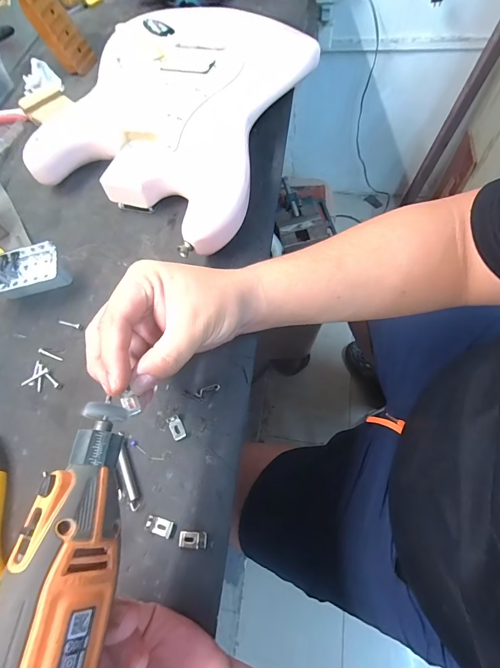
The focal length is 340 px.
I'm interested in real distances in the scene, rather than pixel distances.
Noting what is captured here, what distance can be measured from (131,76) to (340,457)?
0.623 meters

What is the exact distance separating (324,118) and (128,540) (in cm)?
132.0

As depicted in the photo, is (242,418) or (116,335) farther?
(242,418)

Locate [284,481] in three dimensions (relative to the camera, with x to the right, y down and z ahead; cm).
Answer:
(5.5, 23.4, 53.6)

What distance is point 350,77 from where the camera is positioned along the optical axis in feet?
3.346

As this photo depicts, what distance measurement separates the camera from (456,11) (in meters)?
0.900

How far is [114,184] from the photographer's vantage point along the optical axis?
37.4 cm

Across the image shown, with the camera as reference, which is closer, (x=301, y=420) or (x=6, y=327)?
(x=6, y=327)

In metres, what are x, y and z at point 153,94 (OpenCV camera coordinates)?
(-0.122, -0.302, 0.421)

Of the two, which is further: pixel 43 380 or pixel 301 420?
pixel 301 420

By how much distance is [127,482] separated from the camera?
0.274 meters

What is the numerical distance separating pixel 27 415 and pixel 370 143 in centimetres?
134.3

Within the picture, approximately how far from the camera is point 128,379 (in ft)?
0.737

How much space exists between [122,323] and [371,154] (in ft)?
4.342

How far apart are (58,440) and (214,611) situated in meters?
0.185

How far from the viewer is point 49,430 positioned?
11.83 inches

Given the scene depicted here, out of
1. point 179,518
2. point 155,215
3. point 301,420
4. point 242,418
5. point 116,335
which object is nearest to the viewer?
point 116,335

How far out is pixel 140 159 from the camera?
0.379m

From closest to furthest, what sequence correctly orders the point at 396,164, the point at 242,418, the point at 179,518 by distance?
the point at 179,518, the point at 242,418, the point at 396,164

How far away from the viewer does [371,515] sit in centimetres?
41.3

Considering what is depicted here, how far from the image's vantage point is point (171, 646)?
0.204 m

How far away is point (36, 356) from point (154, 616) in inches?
9.78

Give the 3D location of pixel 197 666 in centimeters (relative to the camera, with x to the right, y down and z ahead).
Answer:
(-3.1, 19.5, 19.8)
